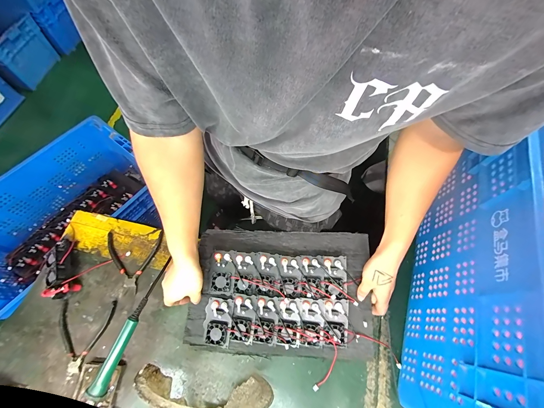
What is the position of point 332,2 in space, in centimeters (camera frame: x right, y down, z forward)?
(3.9, -12.8, 15.5)

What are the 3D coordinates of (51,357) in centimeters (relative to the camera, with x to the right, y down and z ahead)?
(-43.5, 30.2, 48.1)

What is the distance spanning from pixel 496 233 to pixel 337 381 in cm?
38.4

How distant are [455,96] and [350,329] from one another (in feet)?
1.46

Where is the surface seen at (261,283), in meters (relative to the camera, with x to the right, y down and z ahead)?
(-0.022, 0.172, 0.528)

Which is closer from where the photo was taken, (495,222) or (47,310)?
(495,222)

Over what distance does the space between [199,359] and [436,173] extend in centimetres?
54.7

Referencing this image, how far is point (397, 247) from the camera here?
1.437 feet

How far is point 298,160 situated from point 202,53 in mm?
199

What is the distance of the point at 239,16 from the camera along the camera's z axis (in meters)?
0.18

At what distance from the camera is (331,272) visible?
51.5 cm

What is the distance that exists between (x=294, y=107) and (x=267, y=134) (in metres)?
0.06

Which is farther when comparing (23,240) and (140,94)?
(23,240)

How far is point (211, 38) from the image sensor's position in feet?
0.64

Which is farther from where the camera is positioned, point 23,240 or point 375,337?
point 23,240

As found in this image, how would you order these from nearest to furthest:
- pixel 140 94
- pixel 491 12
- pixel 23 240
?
pixel 491 12, pixel 140 94, pixel 23 240

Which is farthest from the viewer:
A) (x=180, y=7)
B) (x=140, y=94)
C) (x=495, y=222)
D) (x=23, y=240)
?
(x=23, y=240)

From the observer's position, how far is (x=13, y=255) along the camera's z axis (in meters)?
0.77

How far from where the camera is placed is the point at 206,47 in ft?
0.66

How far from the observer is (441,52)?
0.17 meters

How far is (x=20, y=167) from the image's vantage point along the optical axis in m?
0.79

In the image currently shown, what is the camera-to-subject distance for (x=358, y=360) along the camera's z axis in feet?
1.61
